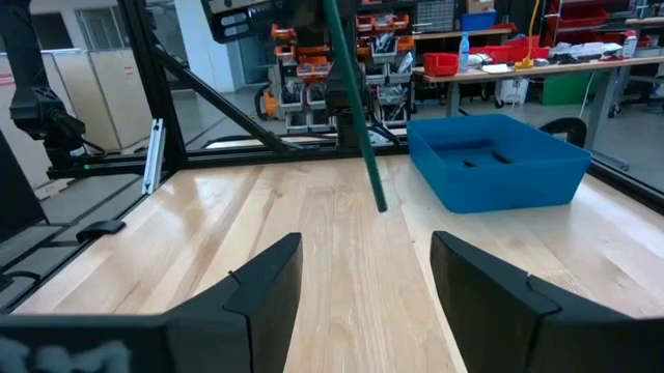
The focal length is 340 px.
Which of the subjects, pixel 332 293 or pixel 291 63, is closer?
pixel 332 293

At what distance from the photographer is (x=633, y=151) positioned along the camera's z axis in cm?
256.0

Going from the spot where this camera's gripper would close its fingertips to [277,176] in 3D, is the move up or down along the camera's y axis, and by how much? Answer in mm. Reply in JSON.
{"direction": "up", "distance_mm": 40}

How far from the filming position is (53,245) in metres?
2.062

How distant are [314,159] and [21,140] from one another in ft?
9.512

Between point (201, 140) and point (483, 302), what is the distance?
371.7 cm

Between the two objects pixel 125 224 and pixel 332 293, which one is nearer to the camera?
pixel 332 293

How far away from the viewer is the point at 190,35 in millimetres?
4949

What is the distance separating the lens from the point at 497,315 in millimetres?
70

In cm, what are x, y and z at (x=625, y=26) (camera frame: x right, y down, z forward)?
(293.5, -163.4, 336.9)

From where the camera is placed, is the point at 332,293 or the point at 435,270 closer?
the point at 435,270

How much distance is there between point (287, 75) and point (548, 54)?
1.734m

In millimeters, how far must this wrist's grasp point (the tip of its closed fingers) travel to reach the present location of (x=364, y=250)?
279

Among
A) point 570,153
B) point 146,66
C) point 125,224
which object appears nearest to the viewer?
point 570,153

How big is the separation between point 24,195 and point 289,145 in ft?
8.293

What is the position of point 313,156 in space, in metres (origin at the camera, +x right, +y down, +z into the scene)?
(-0.038, -0.062, 0.662)

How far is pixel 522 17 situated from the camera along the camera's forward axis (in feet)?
11.599

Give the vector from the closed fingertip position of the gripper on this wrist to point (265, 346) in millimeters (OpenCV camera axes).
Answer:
(-24, 14, -41)

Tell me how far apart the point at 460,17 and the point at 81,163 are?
377.4 centimetres

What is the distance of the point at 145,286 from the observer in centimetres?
35.5

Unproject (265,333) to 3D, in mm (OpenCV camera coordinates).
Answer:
(-14, 29, 68)

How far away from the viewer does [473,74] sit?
2063 millimetres

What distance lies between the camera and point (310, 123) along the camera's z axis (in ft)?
7.453

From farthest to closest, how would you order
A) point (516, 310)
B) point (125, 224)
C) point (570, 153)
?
point (125, 224), point (570, 153), point (516, 310)

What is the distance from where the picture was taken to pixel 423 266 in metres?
0.348

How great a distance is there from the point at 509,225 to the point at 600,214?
4.40 inches

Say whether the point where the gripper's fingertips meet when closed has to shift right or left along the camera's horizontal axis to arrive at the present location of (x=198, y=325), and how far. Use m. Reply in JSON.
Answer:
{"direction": "left", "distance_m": 0.028}
